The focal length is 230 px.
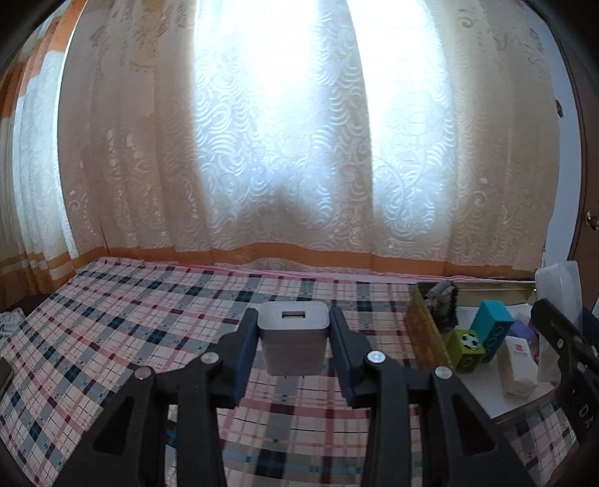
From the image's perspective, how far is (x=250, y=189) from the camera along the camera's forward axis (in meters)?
0.363

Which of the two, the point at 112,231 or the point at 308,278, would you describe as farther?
the point at 112,231

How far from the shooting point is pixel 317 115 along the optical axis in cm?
27.8

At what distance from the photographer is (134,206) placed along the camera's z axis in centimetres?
37.4

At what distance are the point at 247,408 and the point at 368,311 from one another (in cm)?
20.0

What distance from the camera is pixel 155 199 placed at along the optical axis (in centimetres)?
36.7

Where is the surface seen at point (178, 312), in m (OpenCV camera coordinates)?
(-0.160, 0.079, 0.286)

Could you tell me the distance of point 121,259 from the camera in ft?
1.377

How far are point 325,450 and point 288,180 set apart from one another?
357 mm

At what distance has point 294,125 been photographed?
30.9 cm

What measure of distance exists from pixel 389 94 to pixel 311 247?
27.9 cm

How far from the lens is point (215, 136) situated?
295 millimetres

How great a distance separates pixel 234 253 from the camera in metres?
0.397

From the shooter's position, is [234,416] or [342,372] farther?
[234,416]

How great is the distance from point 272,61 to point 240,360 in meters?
0.399

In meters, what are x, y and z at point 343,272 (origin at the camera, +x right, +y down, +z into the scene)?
(0.085, 0.026, 0.376)

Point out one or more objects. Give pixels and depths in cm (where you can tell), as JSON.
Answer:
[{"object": "teal block", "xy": [492, 326]}, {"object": "green block", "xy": [466, 350], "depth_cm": 16.3}, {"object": "curtain", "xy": [284, 168], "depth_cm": 35.2}, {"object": "gold tray", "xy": [425, 330], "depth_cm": 19.8}, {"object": "white box", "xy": [518, 365]}]

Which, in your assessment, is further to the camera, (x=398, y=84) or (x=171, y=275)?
(x=171, y=275)
